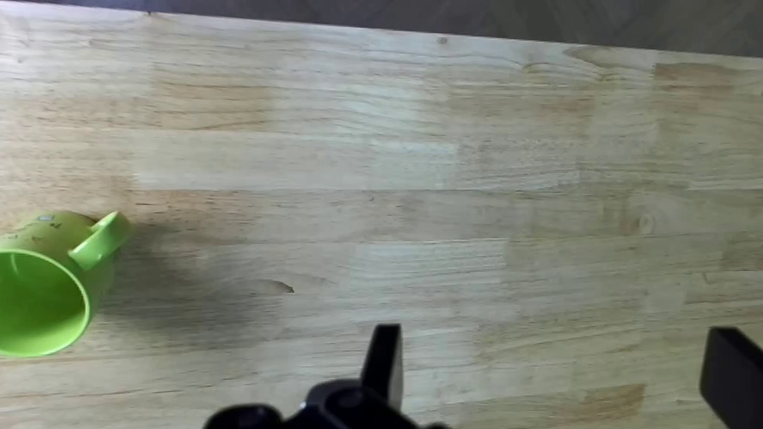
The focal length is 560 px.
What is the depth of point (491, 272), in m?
0.600
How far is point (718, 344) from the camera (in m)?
0.151
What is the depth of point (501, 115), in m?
0.534
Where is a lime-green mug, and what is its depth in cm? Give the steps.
Position in the image: (34, 282)
Endpoints: (44, 213), (44, 354)
Apparent size = 354 − 213 = 141 px
Physical size ≈ 11.1 cm
Depth = focal length × physical size ÷ apparent size = 560 × 11.1 ÷ 141 = 44.1 cm
